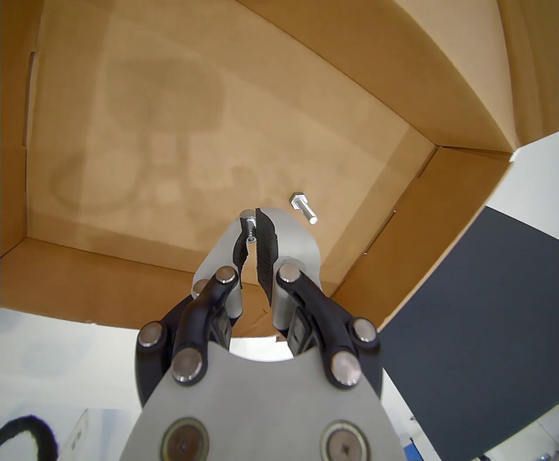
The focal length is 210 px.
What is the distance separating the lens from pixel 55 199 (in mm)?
146

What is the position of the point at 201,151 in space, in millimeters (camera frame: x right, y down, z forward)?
(-48, -53, 153)

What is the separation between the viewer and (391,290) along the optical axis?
0.194 metres

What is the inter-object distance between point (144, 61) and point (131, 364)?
1.020 feet

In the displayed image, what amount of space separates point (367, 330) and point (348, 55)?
0.510 feet

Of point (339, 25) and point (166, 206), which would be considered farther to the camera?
point (166, 206)

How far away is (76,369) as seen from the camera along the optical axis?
23.6 centimetres

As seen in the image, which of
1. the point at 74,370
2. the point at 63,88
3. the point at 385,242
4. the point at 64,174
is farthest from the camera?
the point at 74,370

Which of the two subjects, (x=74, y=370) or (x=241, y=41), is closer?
(x=241, y=41)

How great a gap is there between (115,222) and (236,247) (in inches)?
4.59

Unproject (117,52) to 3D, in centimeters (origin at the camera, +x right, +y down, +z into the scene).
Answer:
(-8.7, -10.2, 11.7)

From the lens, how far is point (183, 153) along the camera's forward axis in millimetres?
151

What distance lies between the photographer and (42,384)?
239 millimetres

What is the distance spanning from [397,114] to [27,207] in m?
0.294

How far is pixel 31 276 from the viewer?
13.2 cm

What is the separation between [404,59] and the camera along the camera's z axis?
10.8cm

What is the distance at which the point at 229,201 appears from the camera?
174 millimetres

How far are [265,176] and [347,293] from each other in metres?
0.167

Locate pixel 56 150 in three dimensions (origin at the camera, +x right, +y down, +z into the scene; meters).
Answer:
(-0.138, -0.049, 0.133)

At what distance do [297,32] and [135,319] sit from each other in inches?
8.39

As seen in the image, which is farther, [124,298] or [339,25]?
[124,298]

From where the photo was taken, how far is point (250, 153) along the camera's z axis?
6.30 inches

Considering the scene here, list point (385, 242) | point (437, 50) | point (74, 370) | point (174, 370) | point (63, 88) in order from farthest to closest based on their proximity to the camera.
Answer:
point (74, 370)
point (385, 242)
point (63, 88)
point (437, 50)
point (174, 370)
